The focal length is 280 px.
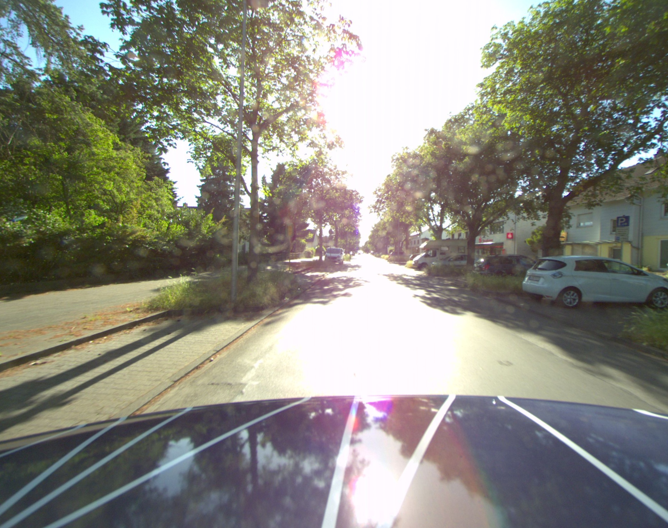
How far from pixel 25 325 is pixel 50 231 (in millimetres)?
5017

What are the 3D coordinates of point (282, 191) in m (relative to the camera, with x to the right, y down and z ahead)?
(-4.51, -6.69, 25.90)

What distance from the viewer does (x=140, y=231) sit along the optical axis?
12042 millimetres

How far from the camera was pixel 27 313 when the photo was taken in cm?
677

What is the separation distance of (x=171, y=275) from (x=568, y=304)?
16021 millimetres

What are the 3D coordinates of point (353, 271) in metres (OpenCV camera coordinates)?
(1.73, 0.58, 23.20)

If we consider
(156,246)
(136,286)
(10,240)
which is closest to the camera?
(10,240)

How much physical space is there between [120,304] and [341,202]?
67.4 ft

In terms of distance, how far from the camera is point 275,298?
8.78m

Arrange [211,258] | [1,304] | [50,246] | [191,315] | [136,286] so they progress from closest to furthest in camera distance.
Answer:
[191,315], [1,304], [50,246], [136,286], [211,258]

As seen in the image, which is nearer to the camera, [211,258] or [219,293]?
[219,293]

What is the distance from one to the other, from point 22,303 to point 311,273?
14361 millimetres

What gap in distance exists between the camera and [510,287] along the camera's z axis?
33.4 feet

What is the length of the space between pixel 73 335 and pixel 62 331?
36 centimetres

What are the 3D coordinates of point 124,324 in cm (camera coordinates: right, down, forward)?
(-414, 120, 604)

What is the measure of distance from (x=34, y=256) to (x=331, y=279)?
11715mm

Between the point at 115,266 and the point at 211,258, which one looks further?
the point at 211,258

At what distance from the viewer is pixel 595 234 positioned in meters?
23.8

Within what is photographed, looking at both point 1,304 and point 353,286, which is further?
point 353,286

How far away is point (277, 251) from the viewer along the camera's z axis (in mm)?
34114

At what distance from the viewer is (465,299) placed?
9842mm

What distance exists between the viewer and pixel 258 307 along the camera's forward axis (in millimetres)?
7720

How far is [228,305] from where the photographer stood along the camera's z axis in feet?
24.3
